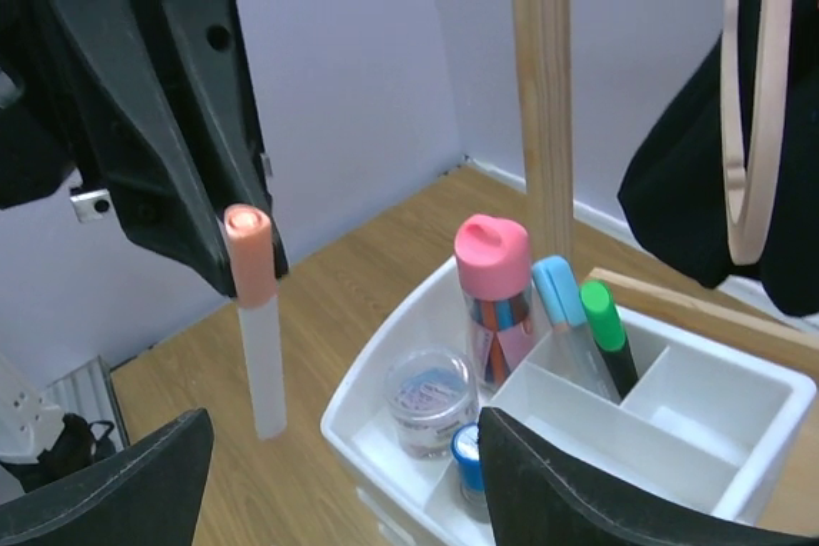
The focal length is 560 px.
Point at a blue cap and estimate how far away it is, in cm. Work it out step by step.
Pixel: (553, 278)
Opposite edges: (545, 259), (573, 325)
Apparent size = sqrt((573 - 545)^2 + (325 - 259)^2) = 72 px
Real size: about 4.3 cm
Distance = focal length * real size / apparent size = 560 * 4.3 / 72 = 33.4 cm
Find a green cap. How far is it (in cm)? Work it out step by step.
Pixel: (598, 300)
Opposite edges: (590, 280), (614, 350)
Apparent size = sqrt((614 - 590)^2 + (350 - 280)^2) = 74 px
Real size: about 4.2 cm
Distance = focal length * real size / apparent size = 560 * 4.2 / 74 = 31.8 cm
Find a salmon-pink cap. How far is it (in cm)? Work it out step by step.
Pixel: (490, 243)
Opposite edges: (493, 217), (493, 299)
Apparent size = 299 - 217 = 82 px
Real size: about 4.6 cm
Distance = focal length * real size / apparent size = 560 * 4.6 / 82 = 31.4 cm
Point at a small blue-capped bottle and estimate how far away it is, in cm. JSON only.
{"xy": [465, 443], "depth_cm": 30.3}
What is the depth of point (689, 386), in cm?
32.2
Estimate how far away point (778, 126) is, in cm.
17.4
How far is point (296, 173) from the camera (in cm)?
91.9
